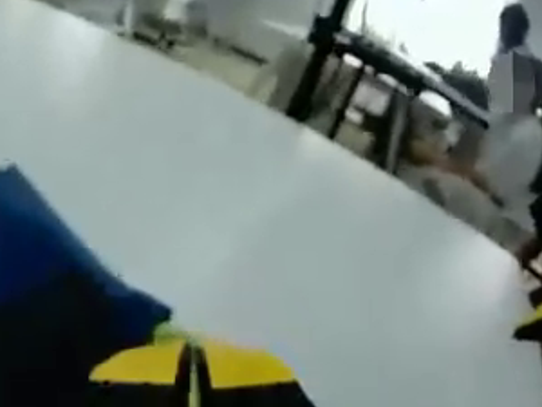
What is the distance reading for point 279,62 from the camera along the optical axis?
6.747 feet

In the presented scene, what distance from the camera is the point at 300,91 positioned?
0.79 m

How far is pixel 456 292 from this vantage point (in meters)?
0.33

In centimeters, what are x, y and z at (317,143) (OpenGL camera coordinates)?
(6.1, 7.6, -49.4)

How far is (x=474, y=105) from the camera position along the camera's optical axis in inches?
20.19

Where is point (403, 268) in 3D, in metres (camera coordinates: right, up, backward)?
(0.118, -0.056, -0.321)

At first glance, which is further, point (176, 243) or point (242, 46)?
point (242, 46)

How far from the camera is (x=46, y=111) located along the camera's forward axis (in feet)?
0.97

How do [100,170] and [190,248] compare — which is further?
[100,170]

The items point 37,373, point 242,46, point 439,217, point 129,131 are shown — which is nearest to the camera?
point 37,373

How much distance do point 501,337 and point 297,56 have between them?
1.90 meters

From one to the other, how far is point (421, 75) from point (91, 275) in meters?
0.54

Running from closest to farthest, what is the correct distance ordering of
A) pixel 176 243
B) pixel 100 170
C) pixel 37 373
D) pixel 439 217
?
pixel 37 373
pixel 176 243
pixel 100 170
pixel 439 217

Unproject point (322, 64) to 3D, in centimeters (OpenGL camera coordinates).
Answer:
(11.2, 27.7, -74.5)

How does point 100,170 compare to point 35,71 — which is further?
point 35,71

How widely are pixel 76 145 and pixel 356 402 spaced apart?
267mm

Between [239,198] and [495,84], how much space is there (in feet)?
5.17

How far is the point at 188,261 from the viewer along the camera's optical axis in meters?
0.22

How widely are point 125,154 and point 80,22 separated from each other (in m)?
0.50

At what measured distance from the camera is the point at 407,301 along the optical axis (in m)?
0.28

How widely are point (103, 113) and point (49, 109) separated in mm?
54

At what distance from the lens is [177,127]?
1.216ft

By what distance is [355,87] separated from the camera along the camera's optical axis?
1.70 meters
